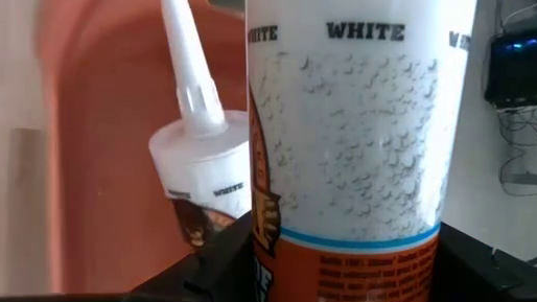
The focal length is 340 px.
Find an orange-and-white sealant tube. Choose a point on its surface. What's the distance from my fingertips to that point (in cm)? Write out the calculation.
Where the fingertips would meet: at (337, 222), depth ~ 10.9 cm
Orange-and-white sealant tube: at (359, 38), depth ~ 5.2 cm
Forward = object depth - fingertip depth = 5.2 - 10.9 = -5.7 cm
Right of the fingertips ~ -0.2 cm
Down from the fingertips ~ -3.8 cm
Distance = sqrt(forward**2 + right**2 + down**2) = sqrt((-5.7)**2 + (-0.2)**2 + (-3.8)**2) = 6.9 cm
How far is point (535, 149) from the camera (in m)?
2.478
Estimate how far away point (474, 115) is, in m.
2.096
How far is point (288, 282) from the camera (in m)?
0.065
